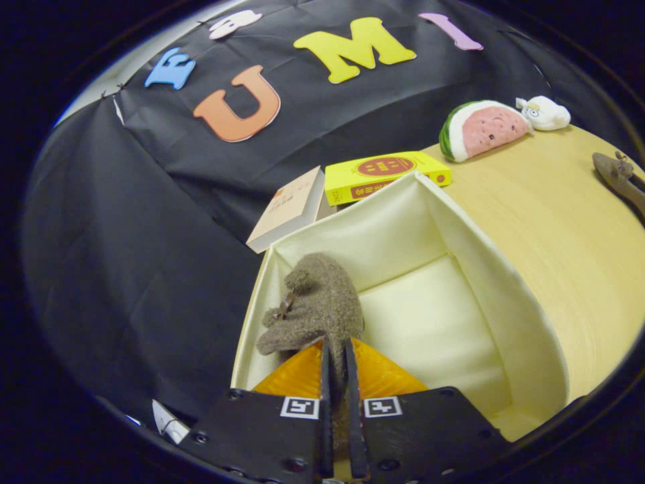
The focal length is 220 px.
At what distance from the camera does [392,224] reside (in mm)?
230

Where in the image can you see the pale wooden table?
(553, 221)

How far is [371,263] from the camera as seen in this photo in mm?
270

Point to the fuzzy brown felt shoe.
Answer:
[318, 306]

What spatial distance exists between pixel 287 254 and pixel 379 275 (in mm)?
128

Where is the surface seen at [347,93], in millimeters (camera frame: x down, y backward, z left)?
(-579, -562, -65)

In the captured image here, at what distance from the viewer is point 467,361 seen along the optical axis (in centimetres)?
15.3

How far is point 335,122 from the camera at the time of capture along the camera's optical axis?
637 millimetres

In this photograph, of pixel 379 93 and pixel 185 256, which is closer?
pixel 379 93

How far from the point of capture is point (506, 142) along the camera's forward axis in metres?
0.332

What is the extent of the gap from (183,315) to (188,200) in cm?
53.6

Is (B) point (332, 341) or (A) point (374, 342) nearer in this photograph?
(B) point (332, 341)

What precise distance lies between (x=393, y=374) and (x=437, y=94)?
2.907ft

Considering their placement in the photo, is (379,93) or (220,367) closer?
(379,93)

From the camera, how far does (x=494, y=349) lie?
0.140 m

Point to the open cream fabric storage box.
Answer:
[486,268]

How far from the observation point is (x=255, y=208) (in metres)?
0.880

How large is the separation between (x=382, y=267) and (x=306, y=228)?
11.7cm

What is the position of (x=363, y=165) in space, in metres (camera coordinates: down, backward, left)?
(-0.213, -0.485, -0.096)

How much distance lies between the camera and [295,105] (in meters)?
0.601
